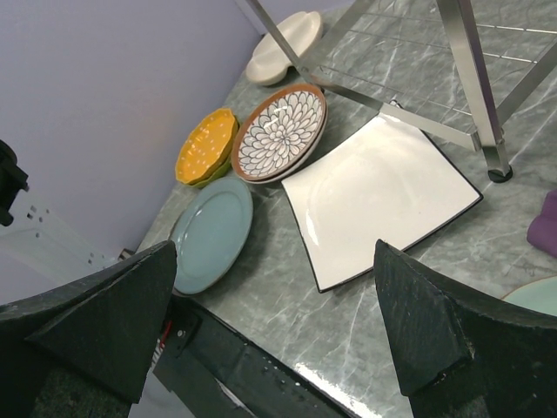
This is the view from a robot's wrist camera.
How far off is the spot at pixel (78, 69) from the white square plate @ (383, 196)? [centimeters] roughly 67.7 centimeters
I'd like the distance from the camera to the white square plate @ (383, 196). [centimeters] roughly 44.5 centimeters
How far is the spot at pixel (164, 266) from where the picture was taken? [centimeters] roughly 13.4 centimeters
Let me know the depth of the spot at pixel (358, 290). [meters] roughly 0.418 meters
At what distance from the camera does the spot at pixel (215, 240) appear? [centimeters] roughly 60.3 centimeters
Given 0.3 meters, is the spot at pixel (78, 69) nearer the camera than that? no
